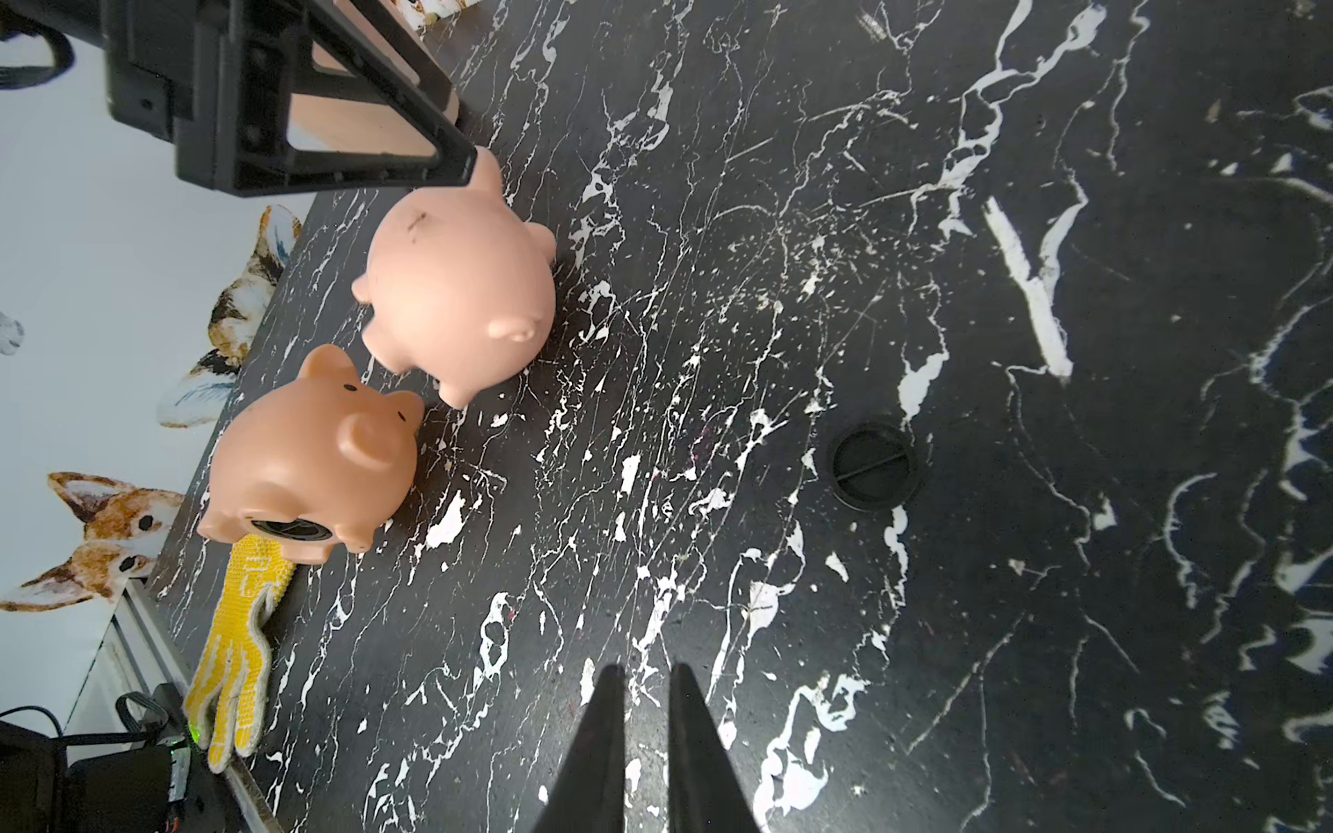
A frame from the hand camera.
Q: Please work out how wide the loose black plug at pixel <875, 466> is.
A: 0.037 m
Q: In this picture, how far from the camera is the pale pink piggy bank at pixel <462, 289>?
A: 0.248 m
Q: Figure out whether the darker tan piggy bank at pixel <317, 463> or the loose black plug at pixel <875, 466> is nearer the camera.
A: The loose black plug
